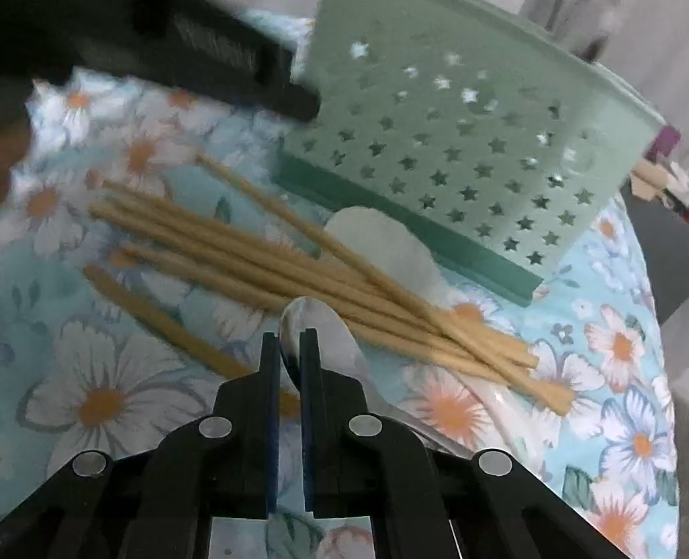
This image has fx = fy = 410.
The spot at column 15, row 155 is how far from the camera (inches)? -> I'd estimate 3.0 in.
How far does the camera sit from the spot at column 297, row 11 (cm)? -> Somewhere near 109.7 cm.
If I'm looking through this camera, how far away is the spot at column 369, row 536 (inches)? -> The camera is 5.5 in from the spot at column 369, row 536.
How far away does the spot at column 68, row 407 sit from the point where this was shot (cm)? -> Maybe 13.0 cm.
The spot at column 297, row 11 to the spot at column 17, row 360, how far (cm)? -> Looks like 130.7 cm.
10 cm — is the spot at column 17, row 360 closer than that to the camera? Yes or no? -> No
